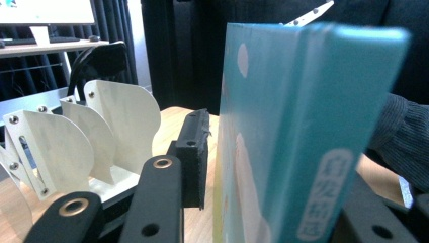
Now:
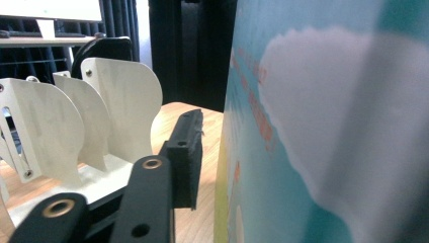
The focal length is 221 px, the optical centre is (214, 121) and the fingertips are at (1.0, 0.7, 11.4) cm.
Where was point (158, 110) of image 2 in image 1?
[157, 124]
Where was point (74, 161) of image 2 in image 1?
[84, 177]
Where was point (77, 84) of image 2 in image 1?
[82, 109]
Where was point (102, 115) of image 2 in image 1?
[106, 133]
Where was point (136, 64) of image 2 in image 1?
[134, 86]
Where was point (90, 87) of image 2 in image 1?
[94, 112]
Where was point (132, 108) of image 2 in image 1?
[133, 124]
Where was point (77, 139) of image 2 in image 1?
[86, 158]
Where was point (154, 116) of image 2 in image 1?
[154, 131]
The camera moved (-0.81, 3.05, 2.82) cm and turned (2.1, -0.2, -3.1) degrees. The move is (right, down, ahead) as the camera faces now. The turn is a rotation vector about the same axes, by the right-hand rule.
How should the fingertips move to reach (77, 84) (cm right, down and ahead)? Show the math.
In image 1: (82, 109)
Lens distortion: small
With the camera's turn undone = (82, 109) rotated by (-2.1, 0.2, 3.1) degrees = (84, 110)
Shift in y = 110 - 84 = 26 px
Pixels from centre = 110 - 121 = -11 px
Depth = (focal length × move down - pixels from centre × move ahead) / shift = (221 × 3.05 - (-11) × 2.82) / 26 = (674.05 - (-31.02)) / 26 = 705.07 / 26 = 27.1 cm
Right of the camera ≈ -17.0 cm
Down from the camera ≈ -4.6 cm
From the fingertips = (right, down, depth) - fingertips = (-17.0, -4.6, 27.1) - (1.0, 0.7, 11.4) = (-18.0, -5.3, 15.7) cm
Between the fingers? no
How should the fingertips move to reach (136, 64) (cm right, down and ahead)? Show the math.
In image 1: (134, 86)
Lens distortion: small
With the camera's turn undone = (134, 86) rotated by (-2.1, 0.2, 3.1) degrees = (137, 90)
Shift in y = 90 - 64 = 26 px
Pixels from centre = 90 - 121 = -31 px
Depth = (focal length × move down - pixels from centre × move ahead) / shift = (221 × 3.05 - (-31) × 2.82) / 26 = (674.05 - (-87.42)) / 26 = 761.47 / 26 = 29.3 cm
Right of the camera ≈ -10.5 cm
Down from the camera ≈ -7.7 cm
From the fingertips = (right, down, depth) - fingertips = (-10.5, -7.7, 29.3) - (1.0, 0.7, 11.4) = (-11.5, -8.4, 17.9) cm
Between the fingers? no
